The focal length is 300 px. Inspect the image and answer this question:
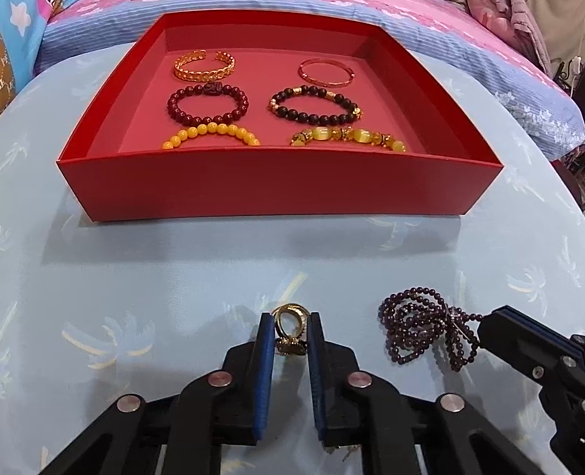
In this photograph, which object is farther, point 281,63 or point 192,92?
point 281,63

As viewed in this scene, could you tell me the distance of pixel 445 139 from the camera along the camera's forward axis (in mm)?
199

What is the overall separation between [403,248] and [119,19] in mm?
462

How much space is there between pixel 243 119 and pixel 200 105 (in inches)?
1.59

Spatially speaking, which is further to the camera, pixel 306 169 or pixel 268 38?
pixel 268 38

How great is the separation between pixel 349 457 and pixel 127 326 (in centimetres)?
11.8

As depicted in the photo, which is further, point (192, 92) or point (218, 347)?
point (192, 92)

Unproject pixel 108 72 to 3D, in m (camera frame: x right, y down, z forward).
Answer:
(-0.197, -0.180, 0.246)

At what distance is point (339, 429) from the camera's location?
65 millimetres

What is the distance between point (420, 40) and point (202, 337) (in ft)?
1.715

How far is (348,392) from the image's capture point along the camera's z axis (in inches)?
2.93

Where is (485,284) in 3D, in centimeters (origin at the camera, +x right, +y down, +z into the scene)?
(12.3, 3.0, 16.3)

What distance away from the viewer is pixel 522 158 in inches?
10.23

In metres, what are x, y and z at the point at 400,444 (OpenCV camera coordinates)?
(0.025, 0.047, 0.054)

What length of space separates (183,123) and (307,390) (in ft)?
0.621

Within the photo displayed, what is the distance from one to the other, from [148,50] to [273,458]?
30.9 cm

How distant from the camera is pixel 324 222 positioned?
0.557 feet

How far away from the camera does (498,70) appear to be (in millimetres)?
421

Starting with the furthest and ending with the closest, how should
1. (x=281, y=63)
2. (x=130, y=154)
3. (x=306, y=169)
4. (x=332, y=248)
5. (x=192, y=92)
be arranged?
(x=281, y=63) → (x=192, y=92) → (x=332, y=248) → (x=306, y=169) → (x=130, y=154)

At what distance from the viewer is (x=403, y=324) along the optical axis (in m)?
0.139

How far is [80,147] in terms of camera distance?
126 mm

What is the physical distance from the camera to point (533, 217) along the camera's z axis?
0.208 metres

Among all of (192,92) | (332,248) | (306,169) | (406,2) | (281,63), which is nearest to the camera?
(306,169)
